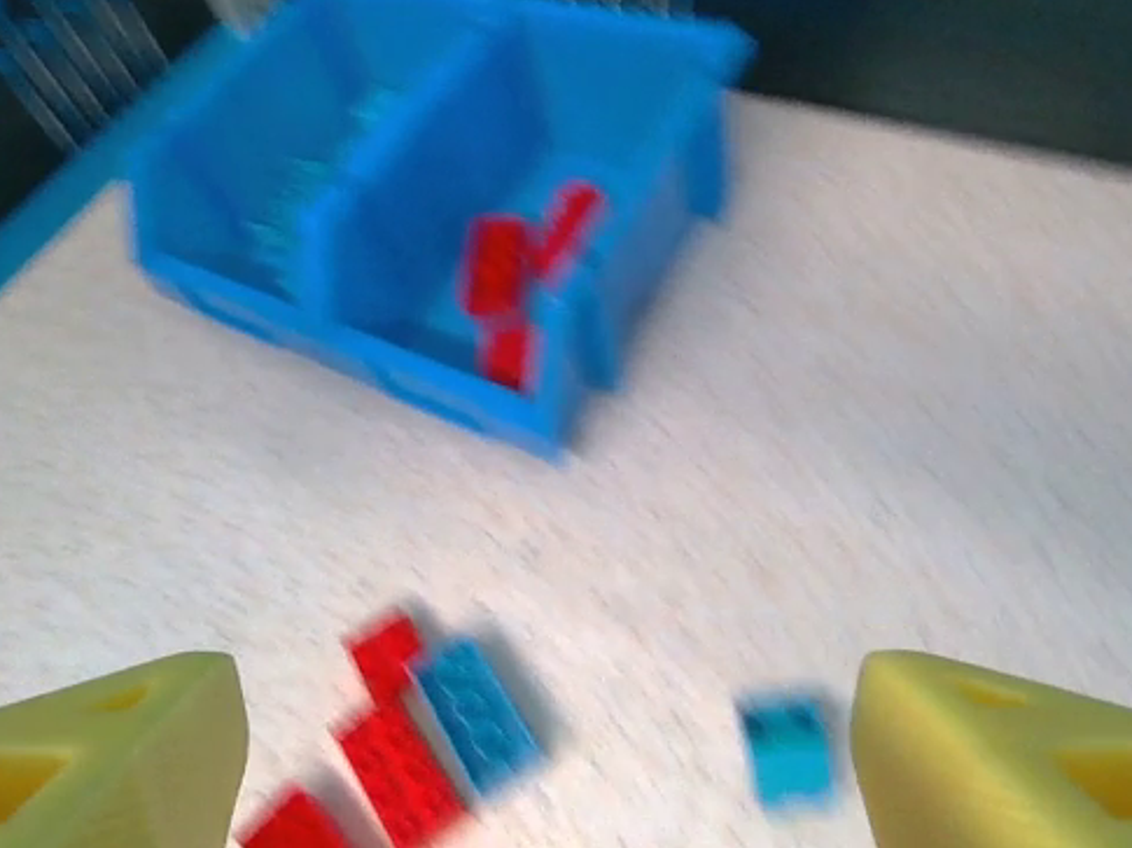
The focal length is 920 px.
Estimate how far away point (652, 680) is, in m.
0.410
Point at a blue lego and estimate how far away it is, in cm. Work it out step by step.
Position in the image: (486, 732)
Endpoints: (436, 652), (512, 778)
Apparent size = sqrt((512 - 436)^2 + (778 - 652)^2) = 147 px
True size: about 6.4 cm
Distance = focal length * true size / apparent size = 920 * 6.4 / 147 = 40.1 cm
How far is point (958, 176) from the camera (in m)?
0.546
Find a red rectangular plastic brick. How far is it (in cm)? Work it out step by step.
Position in the image: (414, 797)
Endpoints: (366, 713), (435, 838)
Apparent size = sqrt((435 - 366)^2 + (838 - 713)^2) = 143 px
True size: about 6.0 cm
Distance = focal length * true size / apparent size = 920 * 6.0 / 143 = 38.6 cm
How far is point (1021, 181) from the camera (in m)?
0.534
